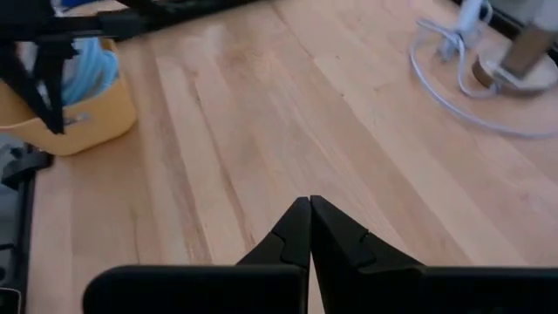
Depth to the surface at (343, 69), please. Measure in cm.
43.6
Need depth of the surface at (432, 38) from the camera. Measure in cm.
46.1
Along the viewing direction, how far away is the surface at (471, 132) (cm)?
35.6
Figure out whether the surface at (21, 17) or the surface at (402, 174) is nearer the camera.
surface at (21, 17)
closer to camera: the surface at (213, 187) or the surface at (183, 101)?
surface at (213, 187)
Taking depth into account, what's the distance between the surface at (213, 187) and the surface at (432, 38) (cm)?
42.5
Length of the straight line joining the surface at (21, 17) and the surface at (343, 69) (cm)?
37.2
